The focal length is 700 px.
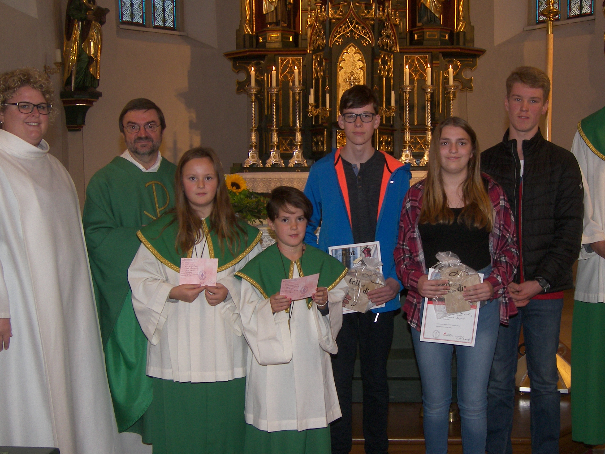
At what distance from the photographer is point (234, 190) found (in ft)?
13.3

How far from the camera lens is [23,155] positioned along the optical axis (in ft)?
10.1

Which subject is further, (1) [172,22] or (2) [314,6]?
(1) [172,22]

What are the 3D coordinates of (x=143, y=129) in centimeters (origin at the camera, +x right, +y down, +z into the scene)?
(-75, -46, 339)

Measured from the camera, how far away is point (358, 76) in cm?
864

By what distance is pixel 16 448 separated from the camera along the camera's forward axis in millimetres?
2145

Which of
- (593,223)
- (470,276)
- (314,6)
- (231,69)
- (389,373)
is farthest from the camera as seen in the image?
(231,69)

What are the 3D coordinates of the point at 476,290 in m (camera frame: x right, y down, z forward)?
(0.72, 0.26, 2.88)

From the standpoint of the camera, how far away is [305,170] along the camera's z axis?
6.97 metres

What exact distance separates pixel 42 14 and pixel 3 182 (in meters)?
6.64

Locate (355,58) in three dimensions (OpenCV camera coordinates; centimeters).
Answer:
(64, -203, 861)

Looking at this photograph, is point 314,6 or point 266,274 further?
point 314,6

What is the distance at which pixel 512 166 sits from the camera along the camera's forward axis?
3.26 m

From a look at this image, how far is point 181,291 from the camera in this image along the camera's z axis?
116 inches

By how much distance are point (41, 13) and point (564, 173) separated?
7.54 m

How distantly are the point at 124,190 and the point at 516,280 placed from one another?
190 cm

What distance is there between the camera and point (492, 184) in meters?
3.07

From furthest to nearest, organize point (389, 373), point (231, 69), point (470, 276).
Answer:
point (231, 69)
point (389, 373)
point (470, 276)

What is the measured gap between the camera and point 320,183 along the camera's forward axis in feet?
11.0

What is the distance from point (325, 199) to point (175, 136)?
774cm

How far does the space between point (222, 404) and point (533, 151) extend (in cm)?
181

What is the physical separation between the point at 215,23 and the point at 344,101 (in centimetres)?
848

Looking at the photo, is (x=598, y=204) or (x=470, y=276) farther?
(x=598, y=204)
